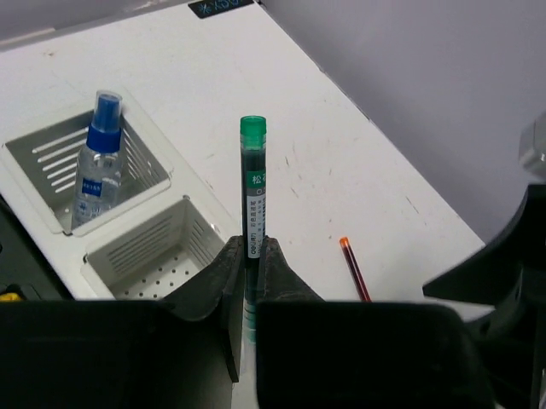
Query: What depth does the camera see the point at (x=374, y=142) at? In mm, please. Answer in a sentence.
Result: In this image, the depth of the point at (x=374, y=142) is roughly 487 mm.
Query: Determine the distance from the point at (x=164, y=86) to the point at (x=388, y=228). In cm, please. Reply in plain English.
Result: Straight-line distance, the point at (x=164, y=86) to the point at (x=388, y=228): 34.0 cm.
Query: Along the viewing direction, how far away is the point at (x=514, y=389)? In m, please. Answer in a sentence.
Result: From the lens, the point at (x=514, y=389) is about 0.190 m away.
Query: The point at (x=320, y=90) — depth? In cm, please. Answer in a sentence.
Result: The camera sees the point at (x=320, y=90) at a depth of 50.0 cm.
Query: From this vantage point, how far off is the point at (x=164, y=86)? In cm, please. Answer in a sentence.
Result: The distance from the camera to the point at (x=164, y=86) is 42.3 cm.
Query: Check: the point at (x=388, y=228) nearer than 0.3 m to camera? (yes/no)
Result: No
